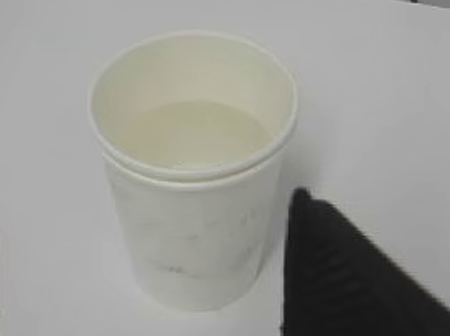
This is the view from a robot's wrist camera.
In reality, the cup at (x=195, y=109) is 6.2 centimeters wide.
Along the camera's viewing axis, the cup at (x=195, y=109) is 31.0 centimeters out.
